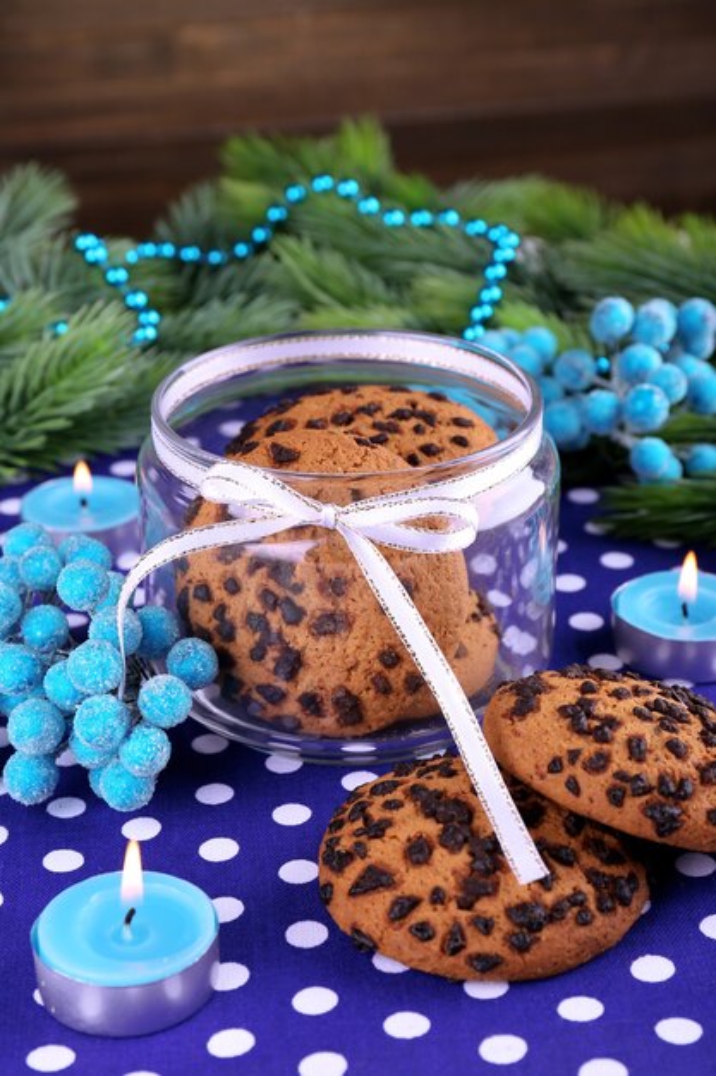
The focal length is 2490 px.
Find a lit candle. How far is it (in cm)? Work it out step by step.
Location: (126, 951)
Endpoints: (38, 980), (217, 920)
Size in pixels = √((217 - 38)² + (980 - 920)²) = 189 px
Physical size ≈ 4.0 cm
Depth = focal length × physical size / size in pixels = 2490 × 4.0 / 189 = 52.7 cm
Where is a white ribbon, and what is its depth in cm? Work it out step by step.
Location: (359, 535)
Endpoints: (194, 360), (545, 870)
Size in pixels = √((545 - 194)² + (870 - 360)²) = 619 px
Physical size ≈ 14.4 cm
Depth = focal length × physical size / size in pixels = 2490 × 14.4 / 619 = 57.9 cm
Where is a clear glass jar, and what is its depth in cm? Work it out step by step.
Location: (311, 573)
Endpoints: (339, 332), (370, 758)
Size in pixels = √((370 - 339)² + (758 - 332)²) = 427 px
Physical size ≈ 10.5 cm
Depth = focal length × physical size / size in pixels = 2490 × 10.5 / 427 = 61.2 cm
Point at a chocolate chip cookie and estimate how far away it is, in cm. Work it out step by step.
Location: (467, 884)
Endpoints: (323, 849), (639, 911)
Size in pixels = √((639 - 323)² + (911 - 849)²) = 322 px
Physical size ≈ 7.0 cm
Depth = focal length × physical size / size in pixels = 2490 × 7.0 / 322 = 54.1 cm
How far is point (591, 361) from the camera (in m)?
0.739
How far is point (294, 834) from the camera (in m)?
0.585
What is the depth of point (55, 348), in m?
0.743
